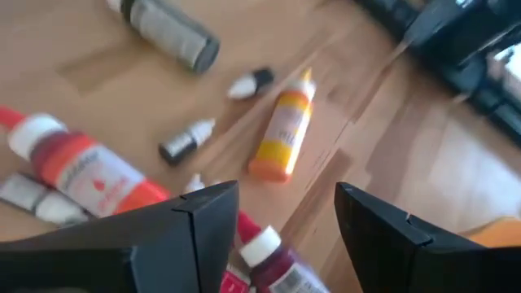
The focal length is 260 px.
Input: With the gripper held still, toward which side of the image should the small red bottle at <76, 165> be moved to come in line with it?
Output: right
Input: Which direction, right or left, would a robot push the small red bottle at <76, 165> to get it to the yellow-labelled orange bottle at <272, 163>?
Output: right
